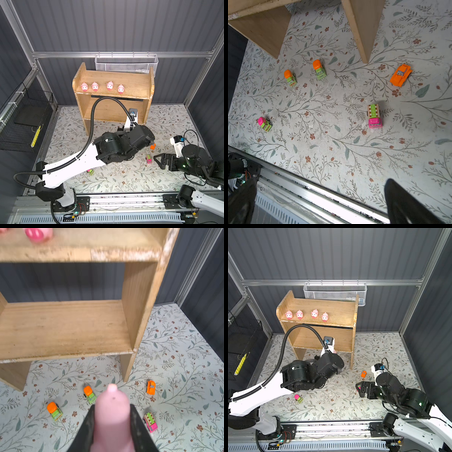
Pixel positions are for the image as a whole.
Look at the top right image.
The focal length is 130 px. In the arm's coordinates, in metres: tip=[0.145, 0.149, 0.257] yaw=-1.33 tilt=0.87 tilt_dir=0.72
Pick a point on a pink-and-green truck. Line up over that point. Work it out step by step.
Pink-and-green truck: at (374, 116)
Going straight down, the gripper lands at: (371, 161)
Gap right in the image ≈ 0.023 m
Gap up in the image ≈ 0.092 m
Image right, in the arm's axes = (cos(yaw), sin(yaw)) = (cos(-1.33), sin(-1.33)) = (0.238, -0.971)
Image up, in the arm's axes = (-sin(yaw), cos(yaw)) = (0.971, 0.238)
Move = gap right · image right + gap up · image up = 0.023 · (0.238, -0.971) + 0.092 · (0.971, 0.238) = (0.095, 0.000) m
New position = tip + move = (0.145, 0.149) + (0.095, 0.000) = (0.240, 0.149) m
Distance to move = √(0.095² + 0.000²) = 0.095 m
Already lined up (within 0.02 m)? 0.095 ≥ 0.02, so no
